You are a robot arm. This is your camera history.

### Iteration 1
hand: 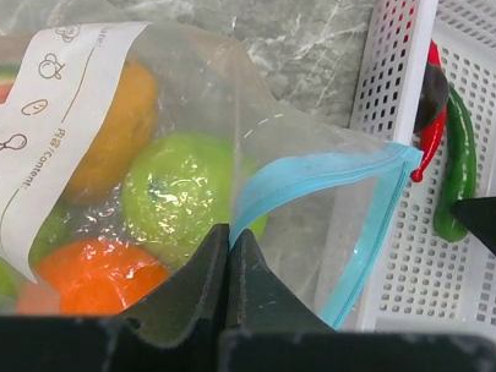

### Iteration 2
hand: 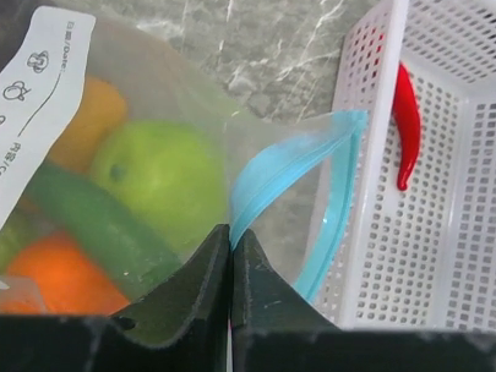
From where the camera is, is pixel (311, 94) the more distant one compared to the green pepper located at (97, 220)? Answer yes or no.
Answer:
yes
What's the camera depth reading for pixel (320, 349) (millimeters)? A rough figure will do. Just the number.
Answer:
33
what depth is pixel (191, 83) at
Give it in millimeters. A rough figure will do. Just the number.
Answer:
364
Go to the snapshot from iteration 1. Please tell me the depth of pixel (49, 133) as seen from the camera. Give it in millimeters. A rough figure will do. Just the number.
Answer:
207
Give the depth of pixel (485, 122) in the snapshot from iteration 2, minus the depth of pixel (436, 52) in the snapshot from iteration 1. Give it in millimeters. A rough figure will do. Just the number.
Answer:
119
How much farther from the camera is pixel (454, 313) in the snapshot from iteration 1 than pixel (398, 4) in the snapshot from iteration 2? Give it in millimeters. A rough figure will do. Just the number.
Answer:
136
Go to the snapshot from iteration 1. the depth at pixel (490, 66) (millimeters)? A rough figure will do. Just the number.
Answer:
476
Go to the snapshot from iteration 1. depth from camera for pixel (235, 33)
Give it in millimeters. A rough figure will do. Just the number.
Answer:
353
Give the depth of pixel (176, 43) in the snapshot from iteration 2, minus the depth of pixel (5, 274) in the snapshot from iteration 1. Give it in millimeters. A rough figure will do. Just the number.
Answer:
128
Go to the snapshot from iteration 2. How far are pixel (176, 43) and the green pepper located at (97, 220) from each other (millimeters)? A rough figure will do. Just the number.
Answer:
180
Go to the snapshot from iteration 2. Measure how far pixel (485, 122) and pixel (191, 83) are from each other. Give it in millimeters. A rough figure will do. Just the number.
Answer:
345
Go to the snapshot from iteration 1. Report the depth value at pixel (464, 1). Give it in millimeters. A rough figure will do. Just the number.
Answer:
392
